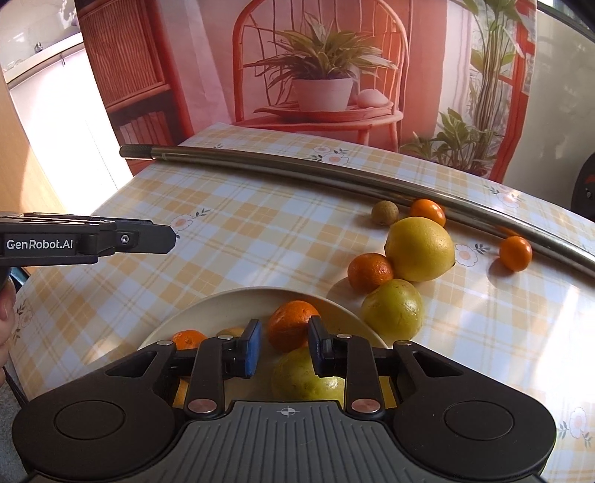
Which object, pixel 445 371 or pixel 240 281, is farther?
pixel 240 281

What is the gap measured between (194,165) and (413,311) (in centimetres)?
39.1

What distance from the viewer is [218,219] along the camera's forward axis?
0.318 meters

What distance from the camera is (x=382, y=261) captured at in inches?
8.39

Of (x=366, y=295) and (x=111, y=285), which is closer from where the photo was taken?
(x=366, y=295)

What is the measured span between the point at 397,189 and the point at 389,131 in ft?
1.539

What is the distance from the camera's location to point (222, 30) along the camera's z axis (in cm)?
42.2

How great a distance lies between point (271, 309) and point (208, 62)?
0.562 metres

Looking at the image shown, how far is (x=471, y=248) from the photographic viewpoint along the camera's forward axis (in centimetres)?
24.8

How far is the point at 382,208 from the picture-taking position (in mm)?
270

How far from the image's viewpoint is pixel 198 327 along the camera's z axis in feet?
0.679

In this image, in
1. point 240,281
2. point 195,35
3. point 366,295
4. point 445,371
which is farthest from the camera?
point 195,35

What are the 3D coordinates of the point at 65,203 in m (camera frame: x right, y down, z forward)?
(-0.908, -0.235, 0.864)

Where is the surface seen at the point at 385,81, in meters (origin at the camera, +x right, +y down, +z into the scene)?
(0.242, -0.433, 0.538)

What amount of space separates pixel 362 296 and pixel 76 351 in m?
0.286

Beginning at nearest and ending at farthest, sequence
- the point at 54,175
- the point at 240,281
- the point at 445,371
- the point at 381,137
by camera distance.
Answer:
1. the point at 445,371
2. the point at 240,281
3. the point at 381,137
4. the point at 54,175

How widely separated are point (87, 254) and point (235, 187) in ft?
0.877

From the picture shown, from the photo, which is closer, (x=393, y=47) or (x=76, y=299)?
(x=76, y=299)

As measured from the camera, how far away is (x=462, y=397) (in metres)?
0.053

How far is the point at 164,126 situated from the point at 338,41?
1.476ft

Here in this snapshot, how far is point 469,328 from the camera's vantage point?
19.2cm

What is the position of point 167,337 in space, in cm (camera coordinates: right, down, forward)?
(-9.0, 5.9, 19.5)

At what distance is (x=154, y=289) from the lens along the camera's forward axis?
0.843 ft
